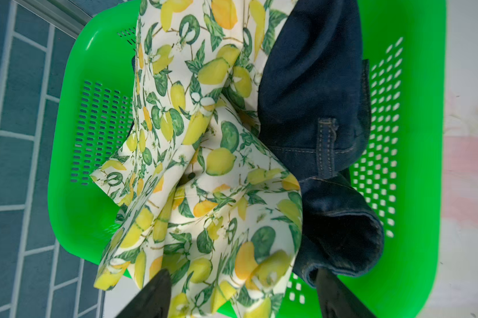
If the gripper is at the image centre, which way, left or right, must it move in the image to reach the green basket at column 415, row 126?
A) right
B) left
A
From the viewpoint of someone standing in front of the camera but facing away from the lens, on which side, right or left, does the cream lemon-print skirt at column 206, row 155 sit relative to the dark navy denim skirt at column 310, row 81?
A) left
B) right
A
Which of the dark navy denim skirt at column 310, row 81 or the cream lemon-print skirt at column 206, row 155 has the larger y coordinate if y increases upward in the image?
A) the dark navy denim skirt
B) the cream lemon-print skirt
A
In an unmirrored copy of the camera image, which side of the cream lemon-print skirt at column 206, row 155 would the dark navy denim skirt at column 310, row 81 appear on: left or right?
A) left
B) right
B
